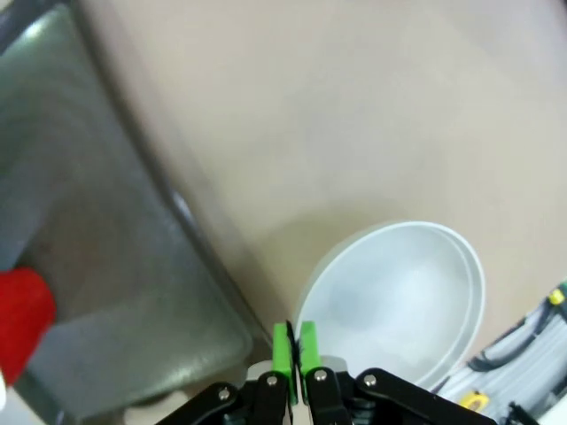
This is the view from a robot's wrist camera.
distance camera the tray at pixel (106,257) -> ~21.5 cm
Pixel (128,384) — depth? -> ~24.4 cm
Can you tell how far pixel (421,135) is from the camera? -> ~24.0 cm
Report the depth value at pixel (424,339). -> ~17.2 cm
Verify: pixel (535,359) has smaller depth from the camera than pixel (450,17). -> no
